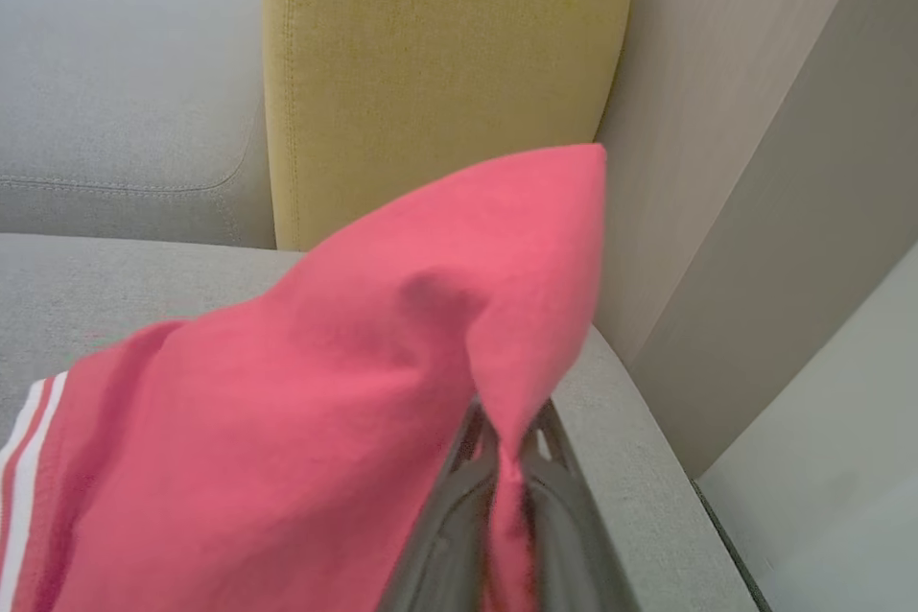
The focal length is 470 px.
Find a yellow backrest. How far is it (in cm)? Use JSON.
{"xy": [434, 74], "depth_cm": 37.7}
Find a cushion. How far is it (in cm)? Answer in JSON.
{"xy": [80, 122], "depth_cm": 46.3}
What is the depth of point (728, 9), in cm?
33.4
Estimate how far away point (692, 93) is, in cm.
37.0
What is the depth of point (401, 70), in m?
0.371
